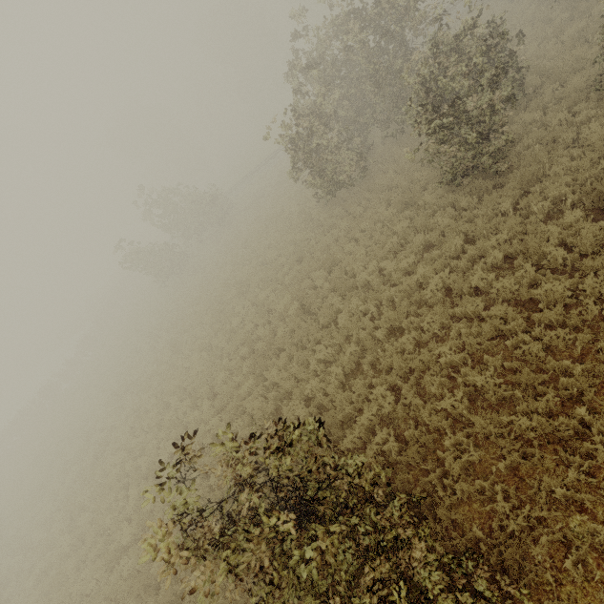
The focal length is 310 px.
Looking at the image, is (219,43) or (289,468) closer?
(289,468)

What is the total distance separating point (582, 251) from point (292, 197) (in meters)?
18.0

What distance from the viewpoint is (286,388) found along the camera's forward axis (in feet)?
33.5

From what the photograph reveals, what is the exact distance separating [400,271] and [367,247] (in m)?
2.65

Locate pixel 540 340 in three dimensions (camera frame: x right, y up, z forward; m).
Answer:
(5.23, -0.84, 6.68)

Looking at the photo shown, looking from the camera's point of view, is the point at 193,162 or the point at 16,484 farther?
the point at 193,162

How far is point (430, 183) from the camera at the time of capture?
12.8 metres

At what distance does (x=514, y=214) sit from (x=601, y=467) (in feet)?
23.0

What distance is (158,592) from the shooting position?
28.4 feet

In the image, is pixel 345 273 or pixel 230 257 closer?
pixel 345 273

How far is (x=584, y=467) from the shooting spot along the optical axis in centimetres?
487

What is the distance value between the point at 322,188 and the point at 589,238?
1002cm

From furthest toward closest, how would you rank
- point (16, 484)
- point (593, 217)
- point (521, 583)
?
point (16, 484), point (593, 217), point (521, 583)

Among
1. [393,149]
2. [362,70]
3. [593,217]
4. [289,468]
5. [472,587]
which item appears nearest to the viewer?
[289,468]

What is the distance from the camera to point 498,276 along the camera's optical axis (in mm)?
8294

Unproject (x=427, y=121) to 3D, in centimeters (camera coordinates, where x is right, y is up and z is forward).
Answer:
(353, 505, 858)

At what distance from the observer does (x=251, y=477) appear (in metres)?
4.16

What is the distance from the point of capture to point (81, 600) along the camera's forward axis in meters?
10.4

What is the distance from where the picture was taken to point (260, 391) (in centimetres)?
1106

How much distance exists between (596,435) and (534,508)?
5.21ft

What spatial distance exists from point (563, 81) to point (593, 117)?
2947 millimetres
